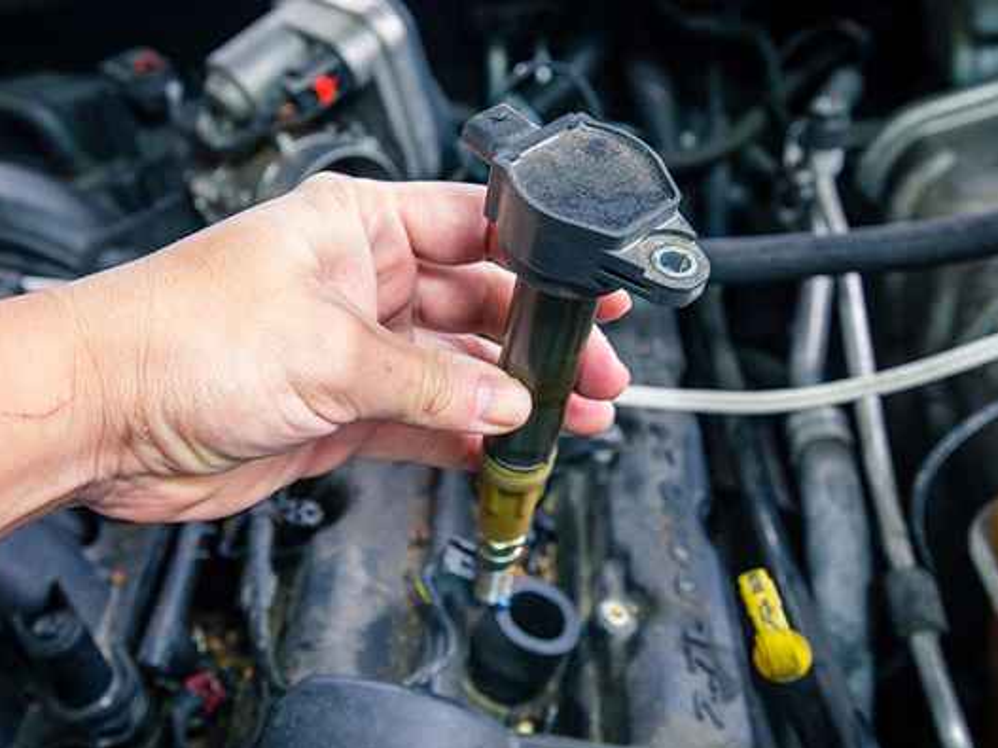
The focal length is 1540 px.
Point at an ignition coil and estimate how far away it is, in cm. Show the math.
Location: (561, 267)
Endpoints: (497, 601), (599, 124)
Apparent size = √((599 − 497)² + (601 − 124)²) = 488 px
Actual size ≈ 15.5 cm
Distance = focal length × actual size ÷ apparent size = 1540 × 15.5 ÷ 488 = 48.9 cm
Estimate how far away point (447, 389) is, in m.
0.54
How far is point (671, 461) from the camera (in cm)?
70.5
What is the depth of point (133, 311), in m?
0.53
